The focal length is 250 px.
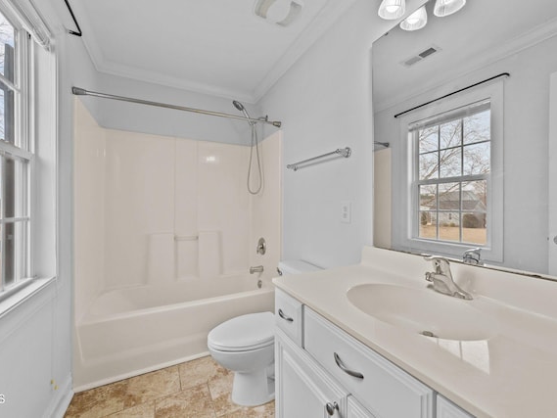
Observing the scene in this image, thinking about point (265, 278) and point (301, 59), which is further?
point (265, 278)

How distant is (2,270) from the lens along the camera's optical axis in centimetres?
112

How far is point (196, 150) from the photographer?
2.65 m

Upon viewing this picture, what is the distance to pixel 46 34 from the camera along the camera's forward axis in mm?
1282

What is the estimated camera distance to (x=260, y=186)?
2.68 m

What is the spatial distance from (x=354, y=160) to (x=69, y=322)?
77.2 inches

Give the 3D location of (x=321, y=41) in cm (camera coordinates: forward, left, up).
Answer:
(169, -29, 113)

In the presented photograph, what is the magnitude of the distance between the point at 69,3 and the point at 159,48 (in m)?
0.61

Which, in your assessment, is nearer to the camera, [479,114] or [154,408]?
[479,114]

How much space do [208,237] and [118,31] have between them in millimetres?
1843

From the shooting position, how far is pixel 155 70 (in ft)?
7.73

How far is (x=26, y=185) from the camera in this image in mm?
1280

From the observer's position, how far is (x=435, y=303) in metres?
0.85

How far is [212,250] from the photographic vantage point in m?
2.71

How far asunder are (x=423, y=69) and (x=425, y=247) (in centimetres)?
77

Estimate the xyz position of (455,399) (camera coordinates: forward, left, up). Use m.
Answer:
(0.40, -0.29, -0.31)

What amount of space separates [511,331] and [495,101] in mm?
704

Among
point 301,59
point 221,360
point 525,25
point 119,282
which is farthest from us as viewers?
point 119,282

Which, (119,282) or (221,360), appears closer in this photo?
(221,360)

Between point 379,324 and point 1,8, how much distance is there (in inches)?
73.7

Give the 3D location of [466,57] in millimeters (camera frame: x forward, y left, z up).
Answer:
(901, -691, 556)

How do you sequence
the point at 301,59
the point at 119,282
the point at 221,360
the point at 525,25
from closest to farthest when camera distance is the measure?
the point at 525,25 < the point at 221,360 < the point at 301,59 < the point at 119,282

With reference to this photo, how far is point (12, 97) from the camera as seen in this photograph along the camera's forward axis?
121cm
